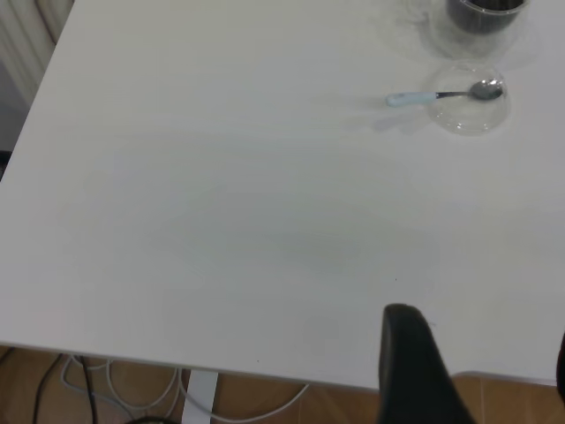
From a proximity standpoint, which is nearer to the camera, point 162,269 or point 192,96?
point 162,269

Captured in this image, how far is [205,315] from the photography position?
0.47 metres

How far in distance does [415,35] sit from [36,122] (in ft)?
1.36

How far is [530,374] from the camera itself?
455 millimetres

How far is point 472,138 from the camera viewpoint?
0.55m

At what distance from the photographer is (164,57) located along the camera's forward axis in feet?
1.94

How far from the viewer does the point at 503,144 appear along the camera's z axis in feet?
1.81

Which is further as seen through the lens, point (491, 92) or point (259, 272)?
point (491, 92)

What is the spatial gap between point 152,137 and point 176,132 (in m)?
0.02

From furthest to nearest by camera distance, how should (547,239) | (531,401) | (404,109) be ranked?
(531,401)
(404,109)
(547,239)

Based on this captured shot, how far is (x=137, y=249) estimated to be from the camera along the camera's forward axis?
1.635 ft

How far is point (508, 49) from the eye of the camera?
60.3 centimetres

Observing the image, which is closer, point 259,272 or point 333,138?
point 259,272

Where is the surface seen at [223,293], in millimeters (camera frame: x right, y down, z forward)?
(-58, 67, 482)

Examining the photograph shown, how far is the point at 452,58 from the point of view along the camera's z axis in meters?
0.60

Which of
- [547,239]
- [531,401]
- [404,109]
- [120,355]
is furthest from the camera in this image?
[531,401]

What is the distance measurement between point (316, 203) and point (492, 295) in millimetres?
178

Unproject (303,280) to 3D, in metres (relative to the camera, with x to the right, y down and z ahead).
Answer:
(0.013, 0.056, 0.488)

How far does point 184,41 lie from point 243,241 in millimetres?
250

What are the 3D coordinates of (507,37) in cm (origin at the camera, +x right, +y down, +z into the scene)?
(23.6, -19.6, 59.1)

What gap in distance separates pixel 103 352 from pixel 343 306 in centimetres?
20.9

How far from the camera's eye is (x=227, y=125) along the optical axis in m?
0.56

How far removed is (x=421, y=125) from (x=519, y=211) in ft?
0.42
